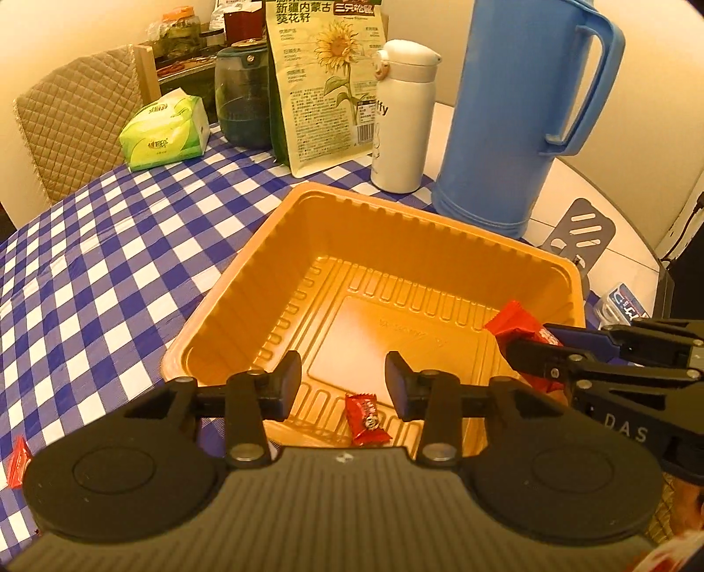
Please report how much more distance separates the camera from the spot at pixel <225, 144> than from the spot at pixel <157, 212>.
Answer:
120 mm
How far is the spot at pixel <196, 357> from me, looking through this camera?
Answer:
200 mm
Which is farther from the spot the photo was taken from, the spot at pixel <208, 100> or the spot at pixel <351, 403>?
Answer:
The spot at pixel <208, 100>
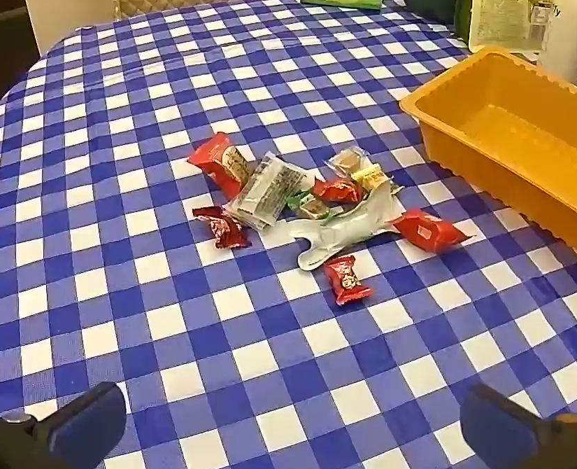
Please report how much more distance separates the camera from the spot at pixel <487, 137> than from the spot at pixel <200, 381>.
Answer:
203 mm
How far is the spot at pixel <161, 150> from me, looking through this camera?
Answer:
543 mm
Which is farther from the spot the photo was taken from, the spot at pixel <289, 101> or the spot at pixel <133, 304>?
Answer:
The spot at pixel <289, 101>
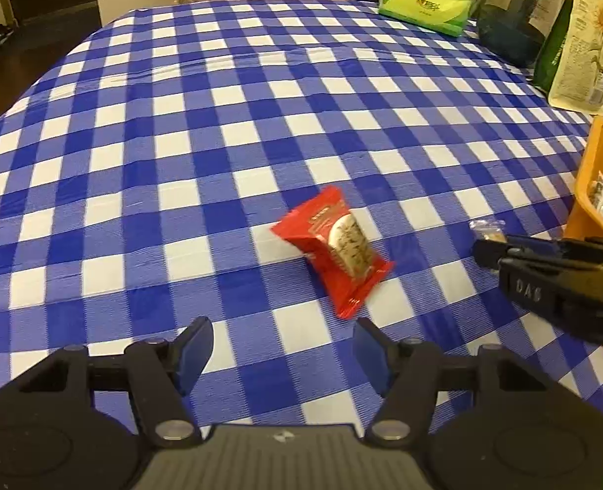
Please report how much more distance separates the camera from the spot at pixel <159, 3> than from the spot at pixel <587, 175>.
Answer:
783 mm
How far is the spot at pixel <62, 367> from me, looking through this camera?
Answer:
76 mm
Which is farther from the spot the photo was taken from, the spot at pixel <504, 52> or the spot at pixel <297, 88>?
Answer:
The spot at pixel <504, 52>
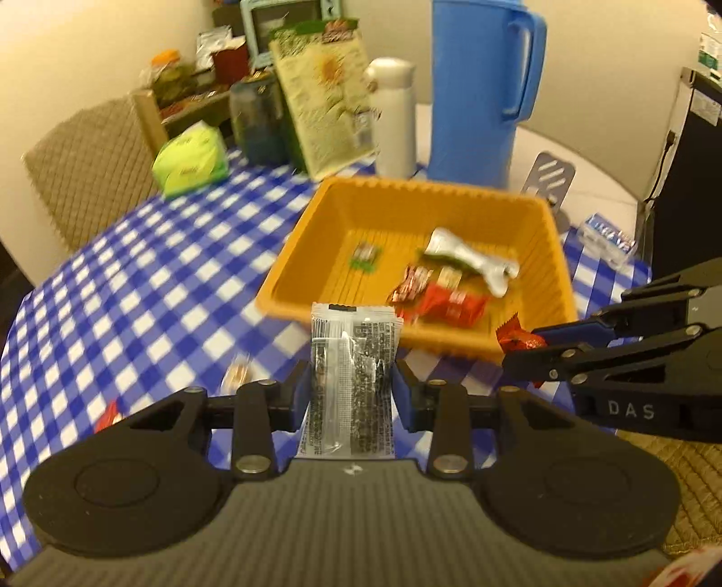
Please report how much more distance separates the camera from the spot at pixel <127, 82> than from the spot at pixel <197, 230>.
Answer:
406 mm
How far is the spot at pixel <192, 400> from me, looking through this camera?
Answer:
84 mm
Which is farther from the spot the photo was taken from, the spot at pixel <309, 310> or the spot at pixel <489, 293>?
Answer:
The spot at pixel <489, 293>
